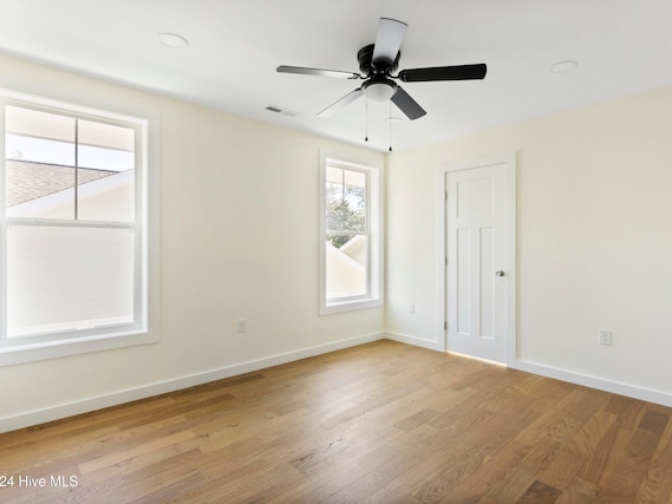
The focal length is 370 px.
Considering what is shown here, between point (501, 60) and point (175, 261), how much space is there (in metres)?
2.94

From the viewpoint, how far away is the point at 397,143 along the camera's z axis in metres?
4.45

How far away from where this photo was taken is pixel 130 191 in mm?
3082

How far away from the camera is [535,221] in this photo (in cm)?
352

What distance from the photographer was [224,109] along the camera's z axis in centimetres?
341

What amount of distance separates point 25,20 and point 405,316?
428 cm

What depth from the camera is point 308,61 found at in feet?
8.27

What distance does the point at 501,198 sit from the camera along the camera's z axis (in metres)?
3.77

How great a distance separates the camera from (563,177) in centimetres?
332

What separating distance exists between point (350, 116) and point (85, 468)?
325cm

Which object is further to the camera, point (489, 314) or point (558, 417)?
point (489, 314)

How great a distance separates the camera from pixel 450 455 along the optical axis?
2153mm

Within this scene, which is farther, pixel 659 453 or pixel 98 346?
pixel 98 346

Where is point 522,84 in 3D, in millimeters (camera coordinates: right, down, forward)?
(1430, -1283, 2762)

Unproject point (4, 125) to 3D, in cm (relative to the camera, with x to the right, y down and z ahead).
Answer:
(-223, -85, 257)

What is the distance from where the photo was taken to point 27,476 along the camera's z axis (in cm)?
204

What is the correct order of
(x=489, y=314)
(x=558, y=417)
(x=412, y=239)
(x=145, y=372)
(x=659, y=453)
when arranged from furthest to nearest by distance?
(x=412, y=239) → (x=489, y=314) → (x=145, y=372) → (x=558, y=417) → (x=659, y=453)

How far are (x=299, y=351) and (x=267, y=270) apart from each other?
963mm

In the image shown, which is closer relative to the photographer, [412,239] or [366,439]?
[366,439]

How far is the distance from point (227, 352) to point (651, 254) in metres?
3.72

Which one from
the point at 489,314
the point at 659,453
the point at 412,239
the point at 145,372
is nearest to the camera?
the point at 659,453

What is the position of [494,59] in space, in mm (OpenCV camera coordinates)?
(1055, -1280, 2409)

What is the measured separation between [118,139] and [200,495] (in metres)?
2.65
